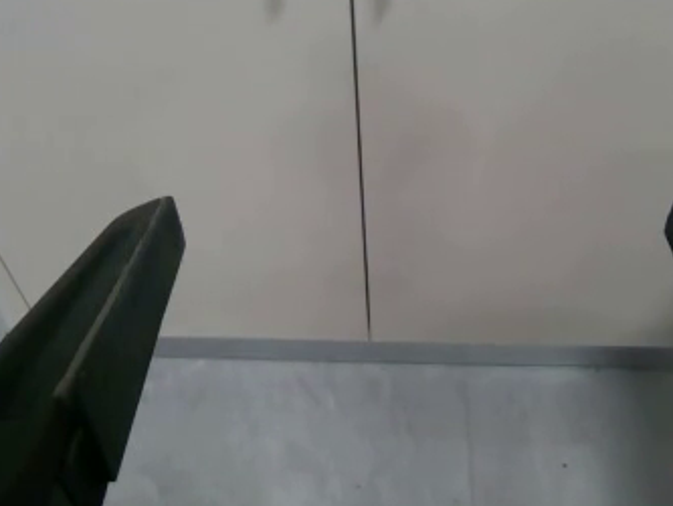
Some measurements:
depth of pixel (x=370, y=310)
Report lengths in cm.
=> 75.6 centimeters, roughly.
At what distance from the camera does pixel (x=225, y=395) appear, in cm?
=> About 87.4 centimeters from the camera.
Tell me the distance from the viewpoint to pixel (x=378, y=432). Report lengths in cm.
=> 81.7 centimeters, roughly.
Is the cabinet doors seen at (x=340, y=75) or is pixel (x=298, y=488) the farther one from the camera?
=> Pixel (x=298, y=488), by depth.
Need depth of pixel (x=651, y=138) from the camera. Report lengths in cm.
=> It's about 56.3 centimeters away.
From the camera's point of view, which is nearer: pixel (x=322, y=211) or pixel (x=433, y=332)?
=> Closer: pixel (x=322, y=211)
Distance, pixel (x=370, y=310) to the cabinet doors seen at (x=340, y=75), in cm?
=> 30.0 centimeters
